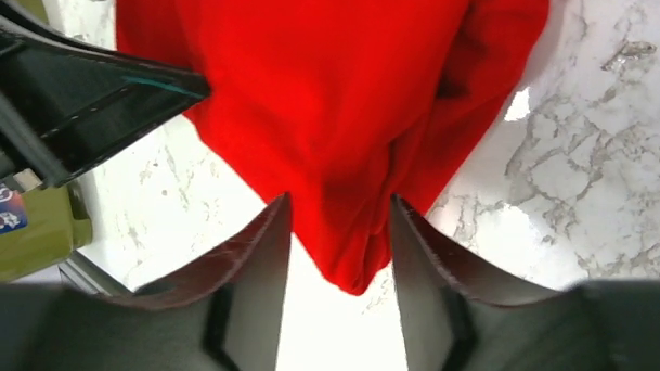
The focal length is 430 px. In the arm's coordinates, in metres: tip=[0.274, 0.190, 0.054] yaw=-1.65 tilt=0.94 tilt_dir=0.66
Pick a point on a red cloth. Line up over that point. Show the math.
Red cloth: pixel (360, 24)
Going straight down, the gripper lands at: (371, 194)
Offset right in the picture ≈ -0.006 m
Offset up in the picture ≈ 0.063 m
Picture right, in the arm's axes = (cos(yaw), sin(yaw)) = (cos(-1.65), sin(-1.65)) = (-0.079, -0.997)
Picture up, in the arm's axes = (-sin(yaw), cos(yaw)) = (0.997, -0.079)
Move = offset right * picture right + offset up * picture up = -0.006 * (-0.079, -0.997) + 0.063 * (0.997, -0.079) = (0.063, 0.001) m
New position = tip + move = (0.274, 0.190) + (0.063, 0.001) = (0.337, 0.191) m
Distance to move = sqrt(0.063^2 + 0.001^2) = 0.063 m
Lined up to begin with (within 0.02 m)? 0.063 >= 0.02, so no
